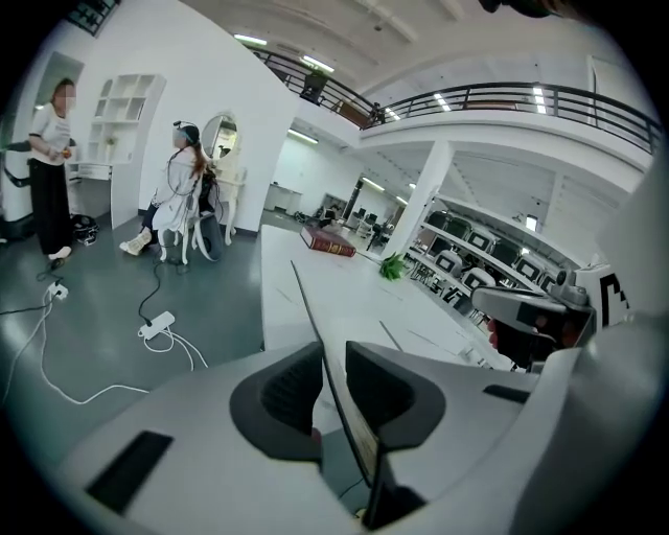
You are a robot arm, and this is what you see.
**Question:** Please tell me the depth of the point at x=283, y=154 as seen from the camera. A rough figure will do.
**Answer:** 4.0 m

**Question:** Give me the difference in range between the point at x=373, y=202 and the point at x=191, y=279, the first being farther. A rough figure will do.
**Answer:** 4.6 m

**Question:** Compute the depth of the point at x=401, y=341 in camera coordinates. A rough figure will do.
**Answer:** 0.3 m

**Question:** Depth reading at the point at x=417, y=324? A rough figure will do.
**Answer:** 0.4 m

